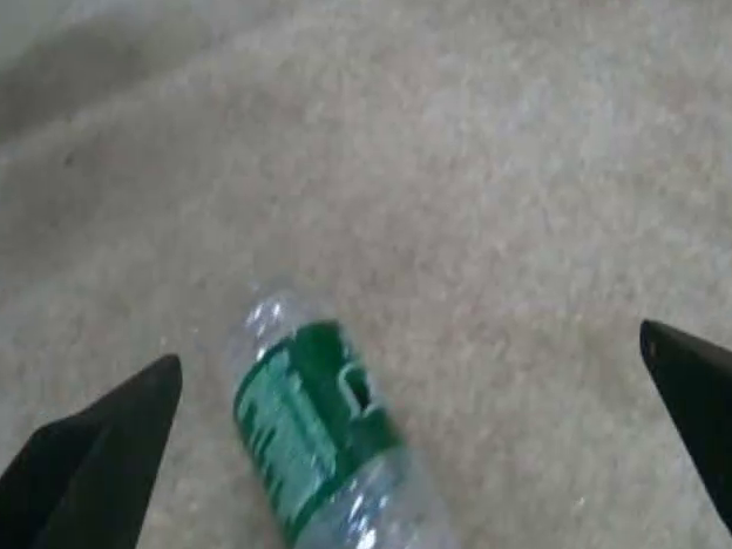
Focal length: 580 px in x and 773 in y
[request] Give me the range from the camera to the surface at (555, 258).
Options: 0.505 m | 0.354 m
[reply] 0.354 m
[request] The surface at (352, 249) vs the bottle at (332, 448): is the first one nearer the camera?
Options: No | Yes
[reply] No
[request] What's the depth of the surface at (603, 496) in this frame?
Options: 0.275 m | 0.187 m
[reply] 0.275 m
